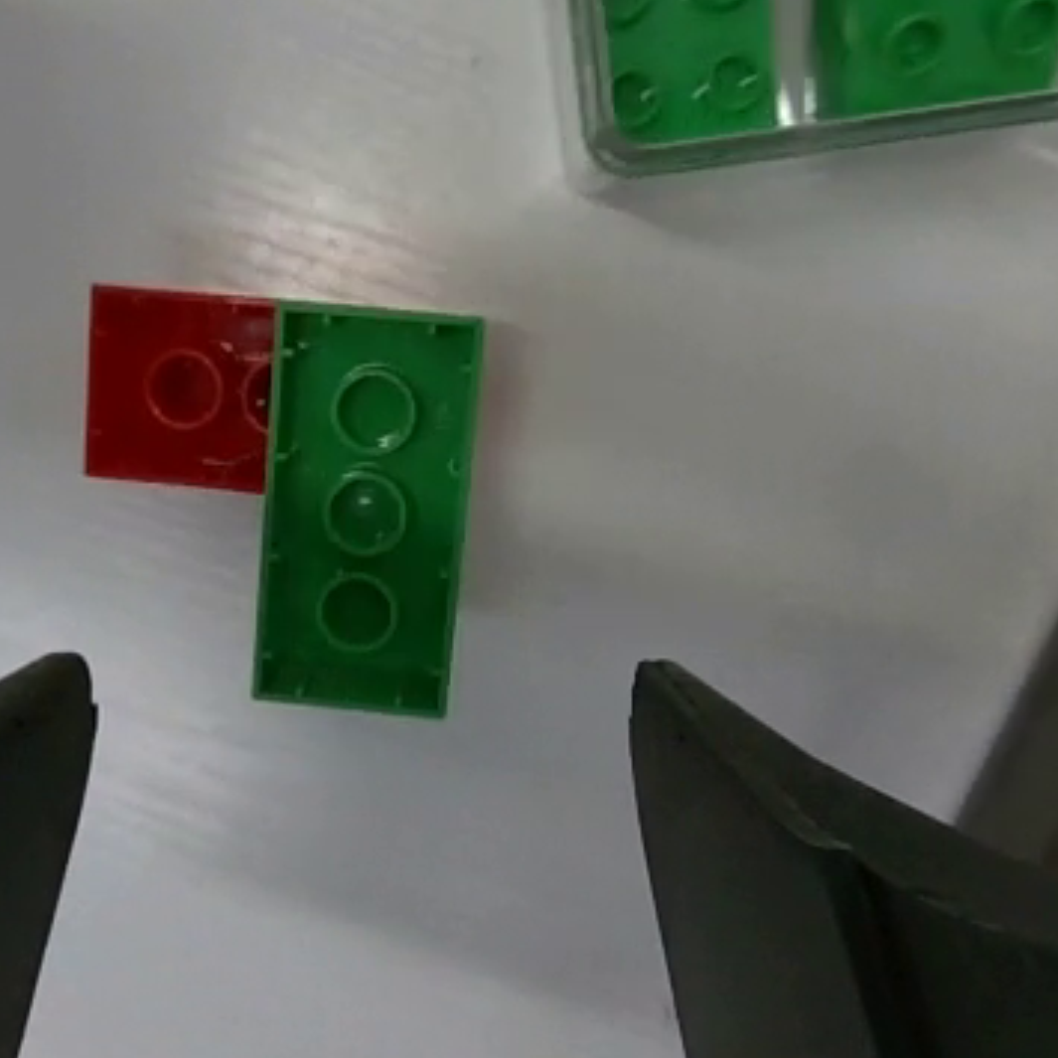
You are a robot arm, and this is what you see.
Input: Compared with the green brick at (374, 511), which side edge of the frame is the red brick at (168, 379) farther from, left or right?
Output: right
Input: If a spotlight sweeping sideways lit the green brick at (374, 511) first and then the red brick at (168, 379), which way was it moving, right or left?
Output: left
